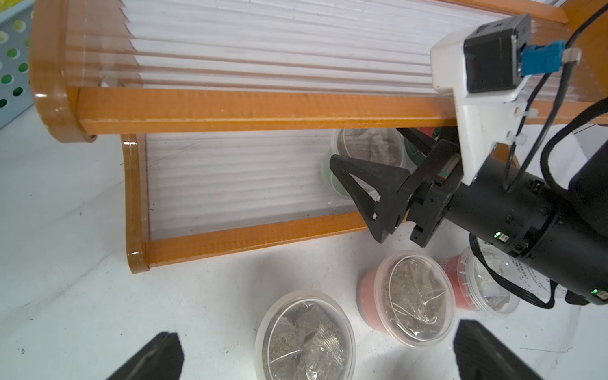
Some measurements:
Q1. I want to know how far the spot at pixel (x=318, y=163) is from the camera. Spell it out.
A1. Three hundred twenty-nine millimetres.

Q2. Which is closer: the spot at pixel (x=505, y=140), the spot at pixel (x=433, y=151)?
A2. The spot at pixel (x=505, y=140).

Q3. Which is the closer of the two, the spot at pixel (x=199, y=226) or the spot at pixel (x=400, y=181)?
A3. The spot at pixel (x=400, y=181).

